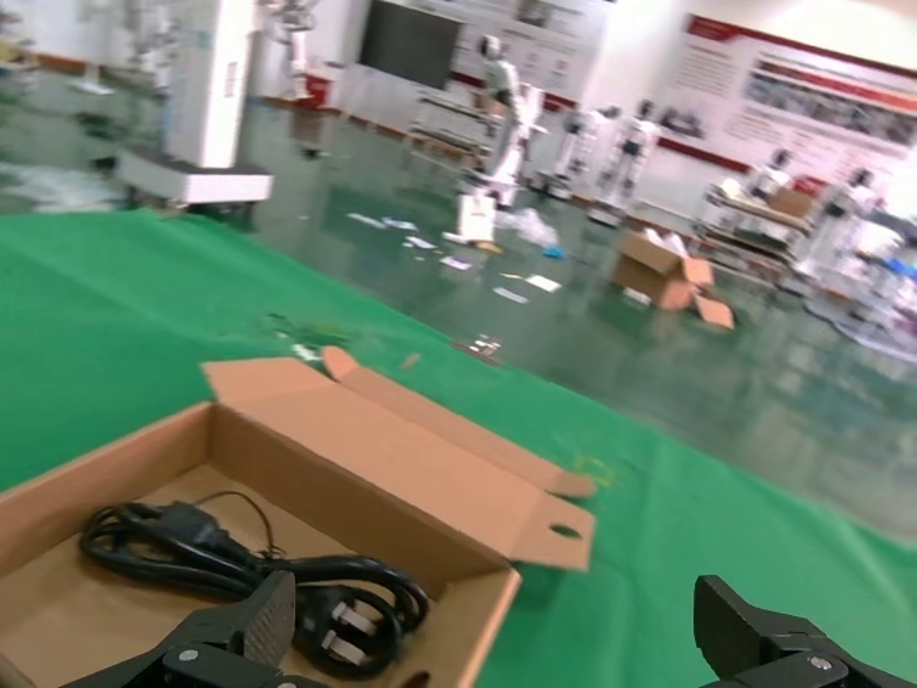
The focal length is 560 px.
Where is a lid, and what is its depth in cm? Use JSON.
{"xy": [341, 429], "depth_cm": 44.9}
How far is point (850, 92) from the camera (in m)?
4.707
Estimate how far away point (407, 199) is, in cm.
459.0
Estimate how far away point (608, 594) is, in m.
0.417
